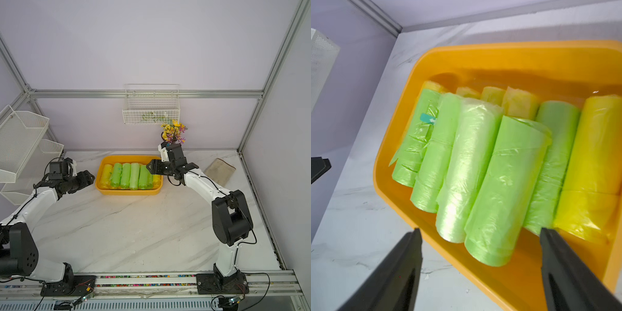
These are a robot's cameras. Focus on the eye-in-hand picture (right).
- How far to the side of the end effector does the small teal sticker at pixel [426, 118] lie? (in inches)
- About 2.8 inches to the left, I think.
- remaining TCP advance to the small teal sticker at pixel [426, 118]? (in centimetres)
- 19.0 centimetres or so.
